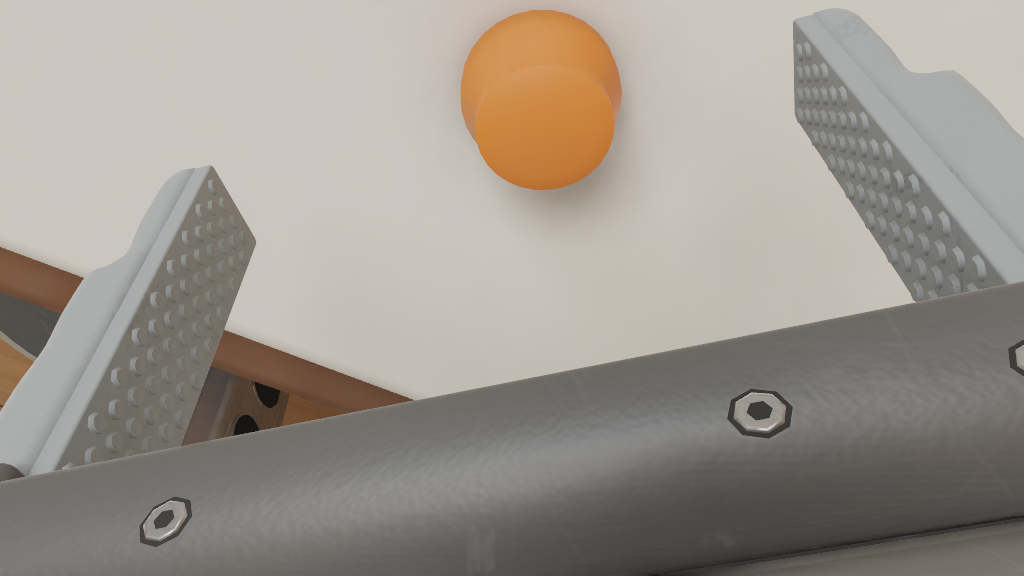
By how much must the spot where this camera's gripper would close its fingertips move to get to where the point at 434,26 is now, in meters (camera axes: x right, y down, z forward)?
(-0.017, -0.038, 0.046)

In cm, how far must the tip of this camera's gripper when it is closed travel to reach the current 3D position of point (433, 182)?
7.8

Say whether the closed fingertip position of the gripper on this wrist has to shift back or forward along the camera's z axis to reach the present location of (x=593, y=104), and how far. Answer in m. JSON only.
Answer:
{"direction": "forward", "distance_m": 0.033}

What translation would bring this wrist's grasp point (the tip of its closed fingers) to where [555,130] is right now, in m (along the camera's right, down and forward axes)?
(0.013, -0.009, 0.037)

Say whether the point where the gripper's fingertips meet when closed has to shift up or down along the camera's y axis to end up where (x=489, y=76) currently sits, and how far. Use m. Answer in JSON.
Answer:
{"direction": "up", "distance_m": 0.023}

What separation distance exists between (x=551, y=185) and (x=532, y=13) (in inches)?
1.68

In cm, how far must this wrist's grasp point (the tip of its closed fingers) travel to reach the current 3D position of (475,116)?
5.0

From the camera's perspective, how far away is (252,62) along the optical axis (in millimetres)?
201

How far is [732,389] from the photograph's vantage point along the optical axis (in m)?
0.062

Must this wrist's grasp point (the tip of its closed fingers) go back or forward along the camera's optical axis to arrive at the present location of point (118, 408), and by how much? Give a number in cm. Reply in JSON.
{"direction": "back", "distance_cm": 4.1}

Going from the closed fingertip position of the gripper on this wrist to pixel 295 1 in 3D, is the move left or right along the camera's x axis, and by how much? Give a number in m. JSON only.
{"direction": "left", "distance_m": 0.051}

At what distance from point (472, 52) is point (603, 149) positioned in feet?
0.137

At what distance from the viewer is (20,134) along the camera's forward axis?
212mm

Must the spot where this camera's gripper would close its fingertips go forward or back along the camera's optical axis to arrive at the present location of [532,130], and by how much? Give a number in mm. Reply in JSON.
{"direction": "forward", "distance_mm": 37}

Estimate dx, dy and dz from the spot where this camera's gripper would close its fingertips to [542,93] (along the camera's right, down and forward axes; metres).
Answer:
(0.009, -0.017, 0.031)

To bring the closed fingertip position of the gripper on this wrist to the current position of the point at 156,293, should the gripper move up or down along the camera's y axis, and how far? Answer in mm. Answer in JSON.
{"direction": "down", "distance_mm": 30}

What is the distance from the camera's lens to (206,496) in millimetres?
67

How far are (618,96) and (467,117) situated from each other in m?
0.039

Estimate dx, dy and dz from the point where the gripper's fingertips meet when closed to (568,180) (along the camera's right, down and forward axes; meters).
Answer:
(0.017, 0.001, 0.047)

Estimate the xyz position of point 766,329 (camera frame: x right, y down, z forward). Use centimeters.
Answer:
(8.8, 1.4, 26.7)
